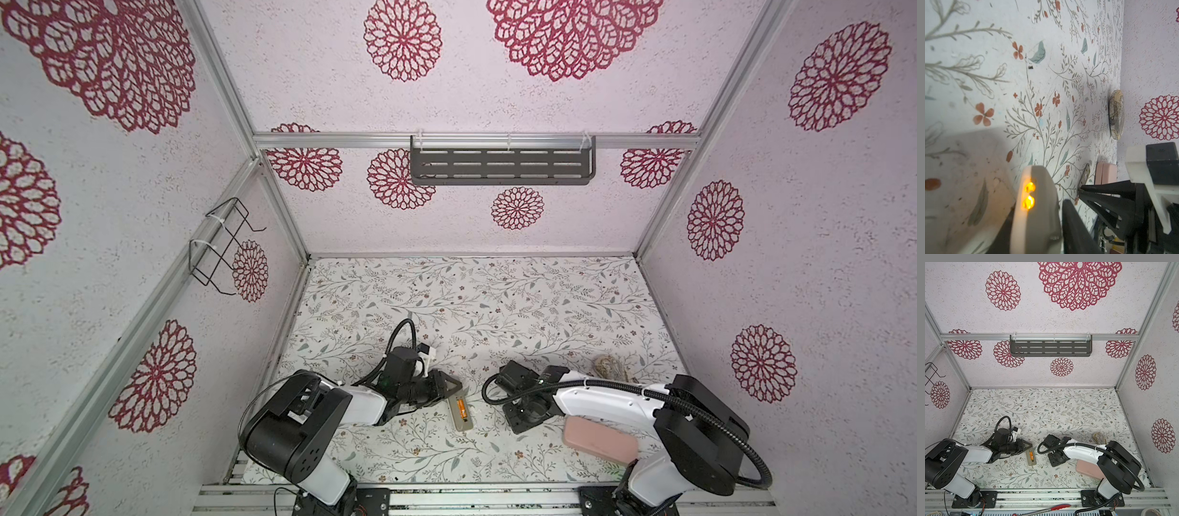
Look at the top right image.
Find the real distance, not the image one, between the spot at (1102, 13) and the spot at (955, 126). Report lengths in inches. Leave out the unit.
14
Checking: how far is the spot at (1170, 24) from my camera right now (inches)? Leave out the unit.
22
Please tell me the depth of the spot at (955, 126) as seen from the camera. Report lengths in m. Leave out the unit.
0.07
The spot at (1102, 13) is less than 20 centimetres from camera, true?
no
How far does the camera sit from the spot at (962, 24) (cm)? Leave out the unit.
7
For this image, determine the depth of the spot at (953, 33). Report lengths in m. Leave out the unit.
0.07
